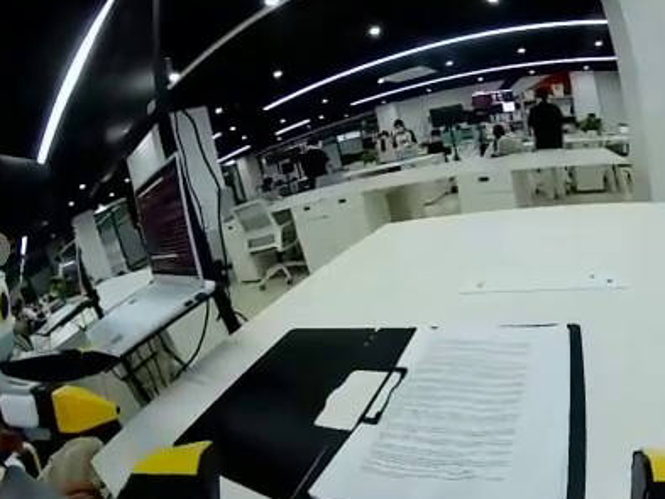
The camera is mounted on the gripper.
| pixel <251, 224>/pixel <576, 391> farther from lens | pixel <251, 224> |
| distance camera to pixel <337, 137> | 6.21 m |
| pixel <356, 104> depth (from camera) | 6.07 m |
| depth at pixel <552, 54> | 4.88 m |
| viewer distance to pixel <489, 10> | 3.76 m |
